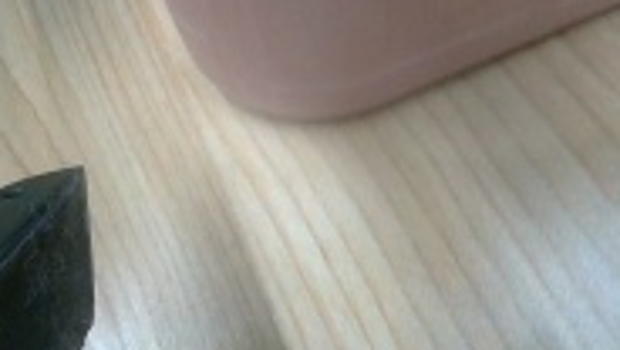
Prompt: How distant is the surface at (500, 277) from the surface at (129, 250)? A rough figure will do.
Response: I get 7 cm.

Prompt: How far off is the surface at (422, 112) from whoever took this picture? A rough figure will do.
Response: It's roughly 15 cm from the lens.

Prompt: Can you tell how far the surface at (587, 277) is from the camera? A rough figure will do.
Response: Its depth is about 13 cm.

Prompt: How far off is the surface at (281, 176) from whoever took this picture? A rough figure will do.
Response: Approximately 14 cm.

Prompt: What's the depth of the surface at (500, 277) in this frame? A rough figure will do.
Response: Estimated at 13 cm.

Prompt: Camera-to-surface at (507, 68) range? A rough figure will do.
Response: About 15 cm from the camera.

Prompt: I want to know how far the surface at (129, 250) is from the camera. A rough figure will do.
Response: The depth is 14 cm.

